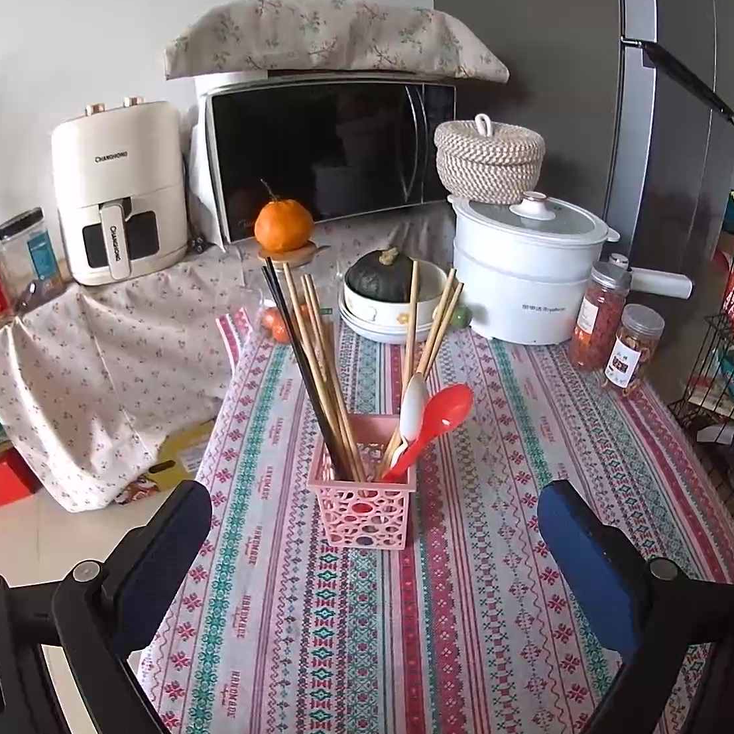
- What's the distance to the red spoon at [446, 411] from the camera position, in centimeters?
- The camera is 27.1 cm from the red spoon at [446, 411].
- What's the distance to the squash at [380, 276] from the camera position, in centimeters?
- The camera is 54.6 cm from the squash at [380, 276].
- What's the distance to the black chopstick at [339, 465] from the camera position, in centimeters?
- The camera is 32.1 cm from the black chopstick at [339, 465].
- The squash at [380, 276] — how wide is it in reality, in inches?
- Approximately 3.6 in.
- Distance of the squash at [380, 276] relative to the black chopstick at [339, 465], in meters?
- Around 0.306 m.
